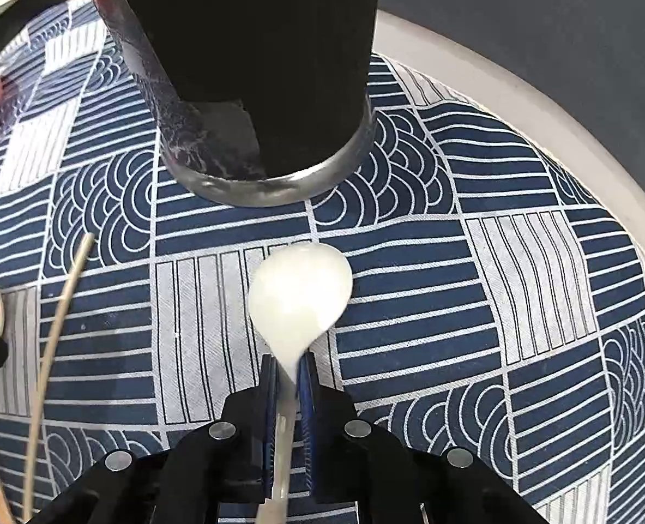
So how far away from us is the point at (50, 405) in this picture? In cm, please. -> 10.8
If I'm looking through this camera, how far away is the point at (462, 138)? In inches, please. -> 6.4
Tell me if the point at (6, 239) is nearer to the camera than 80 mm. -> no
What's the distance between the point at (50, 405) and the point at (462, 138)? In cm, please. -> 24.9
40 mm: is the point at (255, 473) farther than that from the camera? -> yes
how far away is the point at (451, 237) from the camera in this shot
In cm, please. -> 14.2
